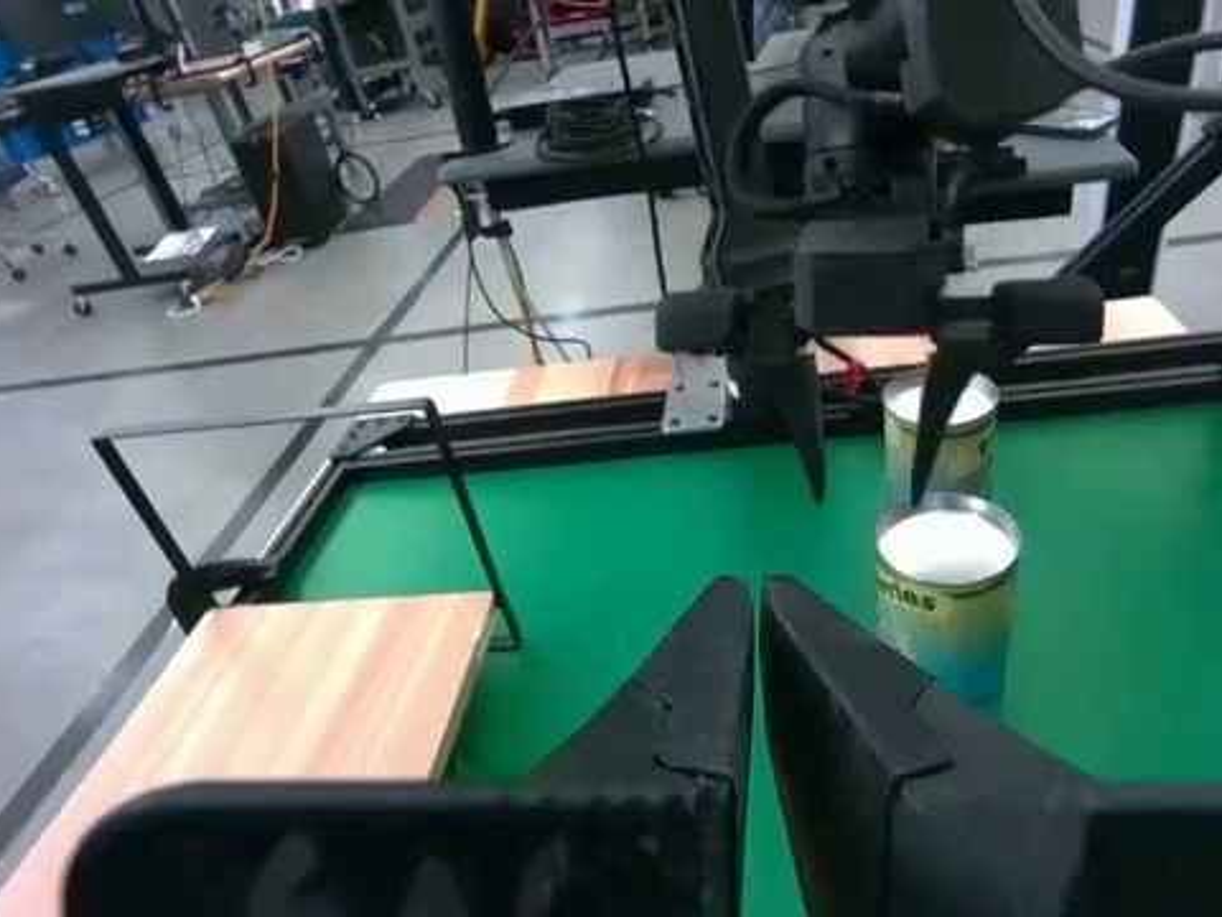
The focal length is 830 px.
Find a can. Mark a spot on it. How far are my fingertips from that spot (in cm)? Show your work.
Where the fingertips would meet: pixel (756, 610), depth ≈ 11.0 cm
Can: pixel (945, 543), depth ≈ 38.4 cm
Forward = object depth - fingertip depth = 38.4 - 11.0 = 27.4 cm
Right of the fingertips ≈ 11.4 cm
Down from the fingertips ≈ 1.7 cm
Total distance = √(forward² + right² + down²) = √(27.4² + 11.4² + 1.7²) = 29.7 cm
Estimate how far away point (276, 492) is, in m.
2.371
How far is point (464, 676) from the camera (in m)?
0.447
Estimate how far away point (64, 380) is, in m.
3.329
